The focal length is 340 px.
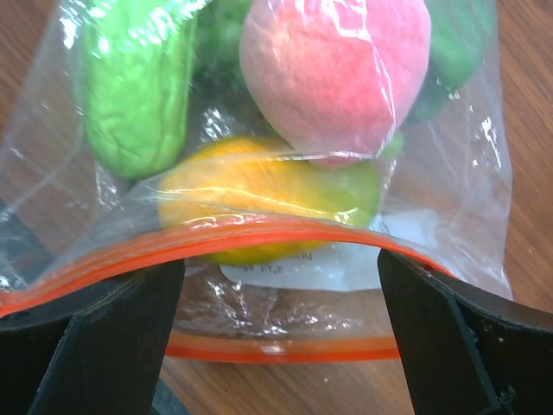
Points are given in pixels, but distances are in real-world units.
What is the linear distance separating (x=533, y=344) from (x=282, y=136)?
118mm

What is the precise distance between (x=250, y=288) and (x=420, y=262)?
0.106m

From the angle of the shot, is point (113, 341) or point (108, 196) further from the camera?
point (108, 196)

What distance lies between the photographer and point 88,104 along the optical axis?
142 millimetres

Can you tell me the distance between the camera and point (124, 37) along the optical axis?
0.450ft

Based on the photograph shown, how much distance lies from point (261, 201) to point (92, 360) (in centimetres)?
8.5

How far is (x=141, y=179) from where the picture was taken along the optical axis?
0.508 feet

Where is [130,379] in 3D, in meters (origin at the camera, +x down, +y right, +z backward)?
(0.049, -0.045, -0.099)

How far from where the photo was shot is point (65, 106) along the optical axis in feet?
0.616

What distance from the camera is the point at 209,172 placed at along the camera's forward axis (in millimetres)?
146

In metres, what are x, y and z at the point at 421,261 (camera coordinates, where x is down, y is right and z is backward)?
(0.018, 0.050, -0.122)

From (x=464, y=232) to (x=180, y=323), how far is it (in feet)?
0.611

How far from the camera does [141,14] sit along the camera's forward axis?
13.8 centimetres

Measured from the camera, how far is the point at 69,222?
0.594 ft

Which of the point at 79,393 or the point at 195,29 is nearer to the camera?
the point at 79,393

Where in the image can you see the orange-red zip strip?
[259,229]

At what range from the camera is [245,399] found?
0.199 metres

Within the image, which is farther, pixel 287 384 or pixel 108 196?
pixel 287 384
